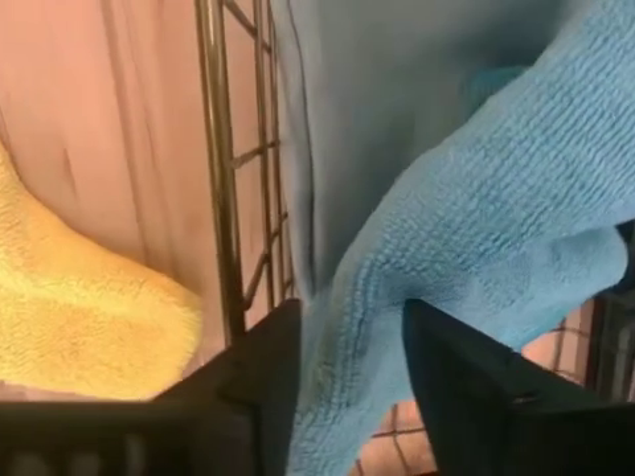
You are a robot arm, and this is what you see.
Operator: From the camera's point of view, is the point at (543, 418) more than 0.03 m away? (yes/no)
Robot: yes
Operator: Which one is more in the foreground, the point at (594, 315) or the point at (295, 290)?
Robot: the point at (295, 290)
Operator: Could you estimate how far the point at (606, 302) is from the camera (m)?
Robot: 0.246 m
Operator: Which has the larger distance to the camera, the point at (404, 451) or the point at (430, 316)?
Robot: the point at (404, 451)
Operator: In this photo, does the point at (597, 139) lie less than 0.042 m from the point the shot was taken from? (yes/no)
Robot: no
